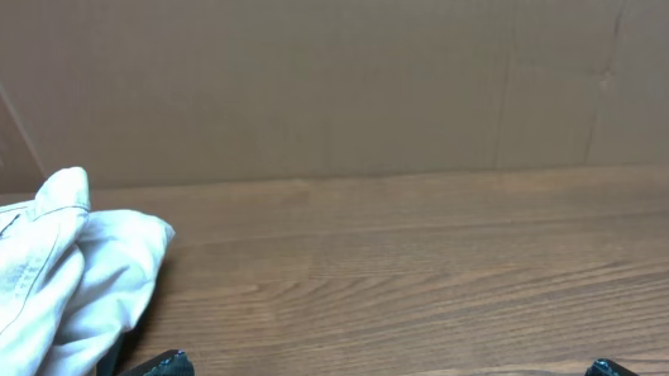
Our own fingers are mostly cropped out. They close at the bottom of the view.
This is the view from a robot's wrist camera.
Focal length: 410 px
<question>Looking at the image, how far left or right of the fingertips is the cloth near 73,260 in millimeters? A rough figure will do.</question>
<answer>227 mm left</answer>
<question>Along the approach vector, what's the offset from the TCP to the cloth near 73,260 in millimeters? A rough figure will do.</question>
<answer>181 mm</answer>
